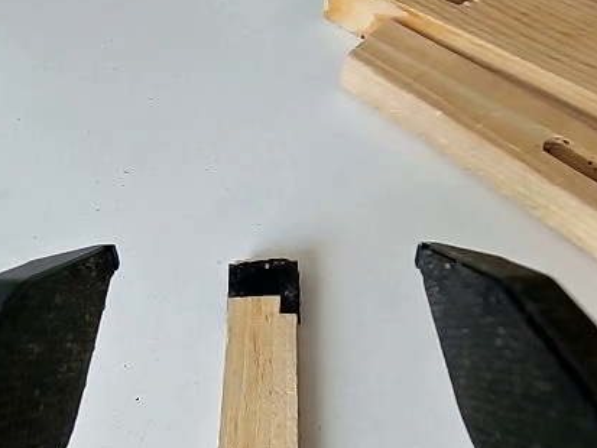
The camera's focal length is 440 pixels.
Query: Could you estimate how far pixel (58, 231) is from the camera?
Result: ~7.4 inches
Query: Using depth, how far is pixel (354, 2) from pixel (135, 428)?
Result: ~9.0 inches
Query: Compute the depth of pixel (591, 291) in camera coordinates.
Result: ~6.7 inches
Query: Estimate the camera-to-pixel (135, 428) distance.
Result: ~5.7 inches
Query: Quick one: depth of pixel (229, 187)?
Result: ~7.9 inches
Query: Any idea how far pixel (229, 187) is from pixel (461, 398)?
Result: ~5.5 inches
